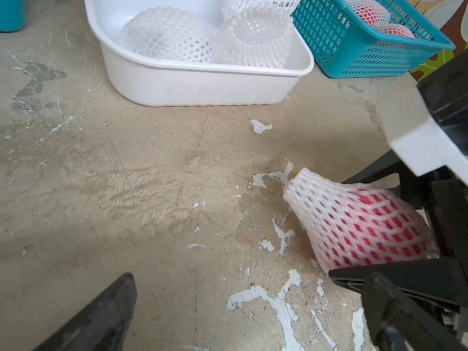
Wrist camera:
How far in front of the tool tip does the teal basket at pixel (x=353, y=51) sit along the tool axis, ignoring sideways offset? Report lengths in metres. 0.336 metres.
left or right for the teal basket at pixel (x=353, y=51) Right.
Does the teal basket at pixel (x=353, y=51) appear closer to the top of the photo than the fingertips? Yes.
